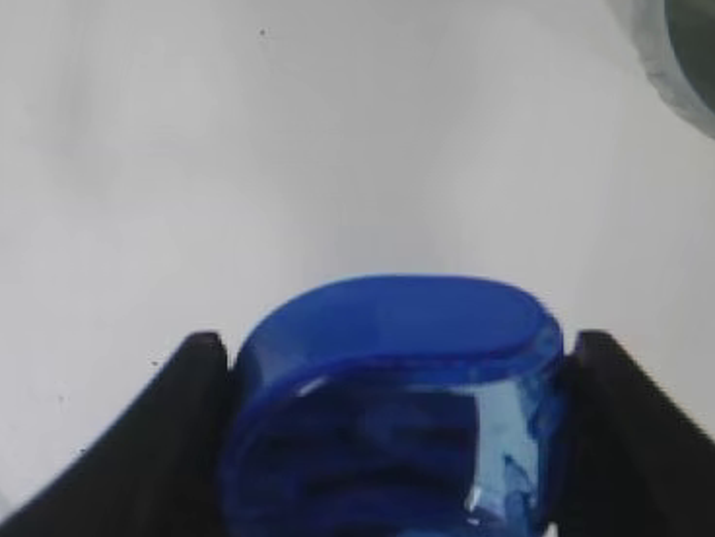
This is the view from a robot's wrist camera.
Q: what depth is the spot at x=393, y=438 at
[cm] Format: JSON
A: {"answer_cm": 10.3}
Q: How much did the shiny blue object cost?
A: I can't tell the price of the blue object from the photo.
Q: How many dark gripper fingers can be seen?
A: Two
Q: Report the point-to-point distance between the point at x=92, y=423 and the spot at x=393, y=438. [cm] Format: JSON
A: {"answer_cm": 22.2}
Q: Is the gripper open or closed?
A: Closed around a blue object
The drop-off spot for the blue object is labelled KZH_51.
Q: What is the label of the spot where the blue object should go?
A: The blue object should go to the spot labelled KZH_51.
